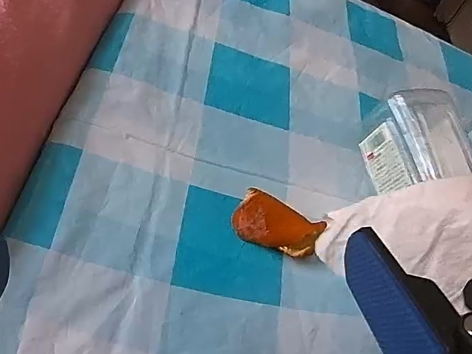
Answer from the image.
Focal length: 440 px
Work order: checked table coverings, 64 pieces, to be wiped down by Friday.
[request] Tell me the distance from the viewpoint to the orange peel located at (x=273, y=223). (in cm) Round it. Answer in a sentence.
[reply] Relative to the camera, the orange peel located at (x=273, y=223) sits at a depth of 21 centimetres.
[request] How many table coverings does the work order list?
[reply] The work order lists 64 pieces.
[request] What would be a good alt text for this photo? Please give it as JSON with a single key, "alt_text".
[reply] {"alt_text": "An orange-brown peel-like scrap on a blue and white checked cloth, beside a white tissue and a clear plastic container"}
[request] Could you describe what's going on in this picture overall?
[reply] A blue and white checked cloth covers a surface, with a curved orange-brown piece that looks like dried peel lying on it. To the right are a crumpled white tissue or cloth and a clear plastic container with a label. Dark blue and black gripper parts show at the edge, and a reddish-pink surface fills the upper left corner.
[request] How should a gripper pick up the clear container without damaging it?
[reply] Gently, with a light squeeze on its sides.
